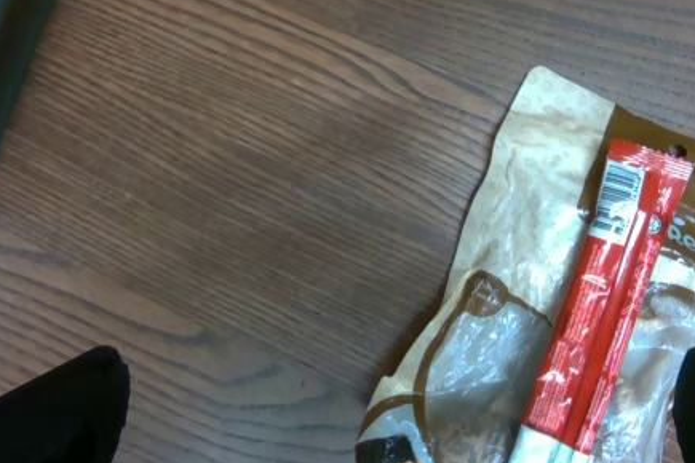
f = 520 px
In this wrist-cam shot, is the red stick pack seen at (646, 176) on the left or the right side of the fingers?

right

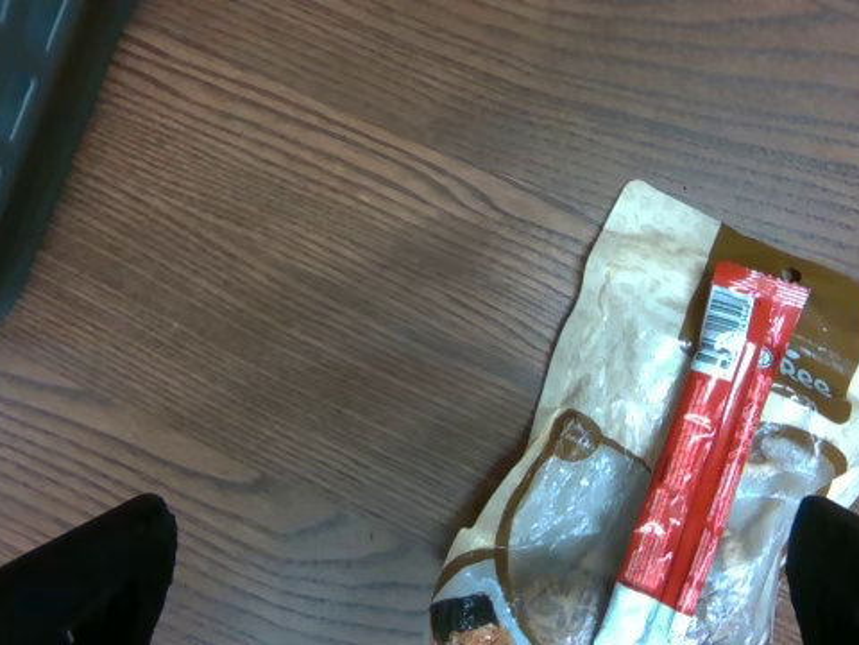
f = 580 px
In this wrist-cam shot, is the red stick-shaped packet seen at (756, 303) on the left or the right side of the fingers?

right

